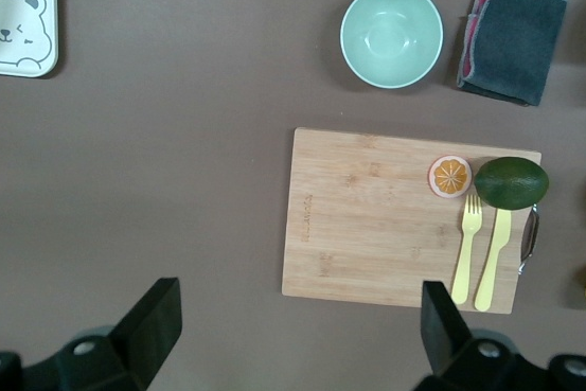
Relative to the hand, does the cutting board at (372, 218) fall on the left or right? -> Right
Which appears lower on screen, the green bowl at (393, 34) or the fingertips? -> The fingertips
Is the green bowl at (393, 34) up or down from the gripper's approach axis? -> Up
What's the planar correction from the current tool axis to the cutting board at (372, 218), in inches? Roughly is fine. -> 3 inches right / 4 inches down
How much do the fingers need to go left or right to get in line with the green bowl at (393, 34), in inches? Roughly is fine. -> 4 inches right
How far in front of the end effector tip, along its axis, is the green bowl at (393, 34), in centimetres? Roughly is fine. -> 37 centimetres
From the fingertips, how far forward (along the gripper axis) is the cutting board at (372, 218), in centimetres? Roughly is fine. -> 38 centimetres
